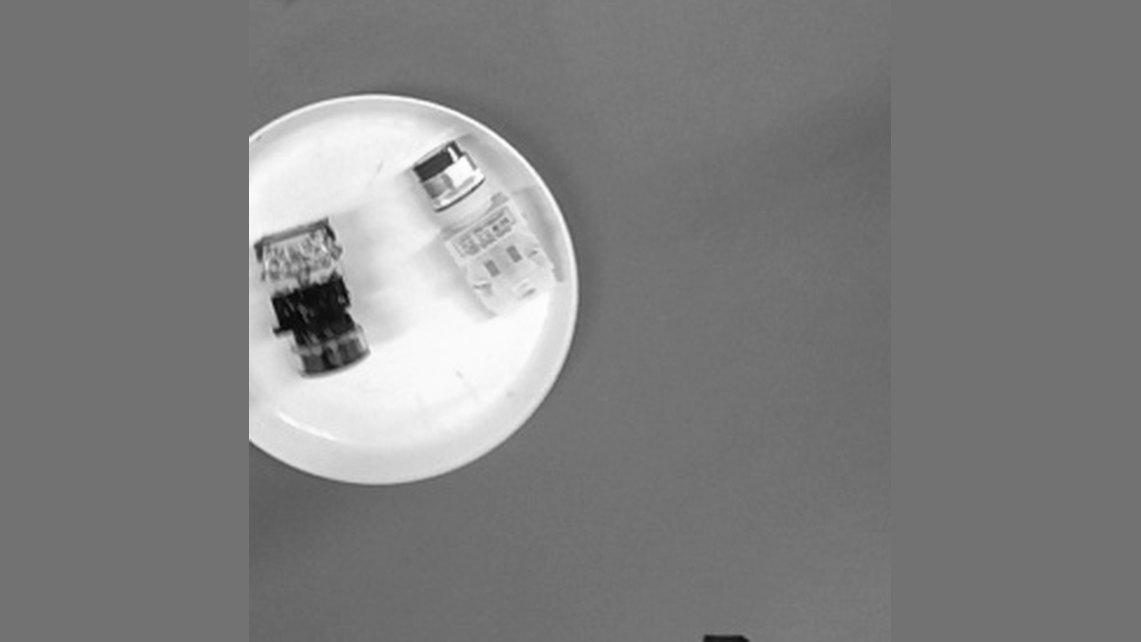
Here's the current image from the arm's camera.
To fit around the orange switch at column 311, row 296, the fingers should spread 1.3in.
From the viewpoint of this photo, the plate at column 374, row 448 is 17.9in away.
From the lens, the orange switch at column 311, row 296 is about 16.1in away.
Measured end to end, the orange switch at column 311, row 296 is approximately 2.6in.
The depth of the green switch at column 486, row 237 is 16.0in.
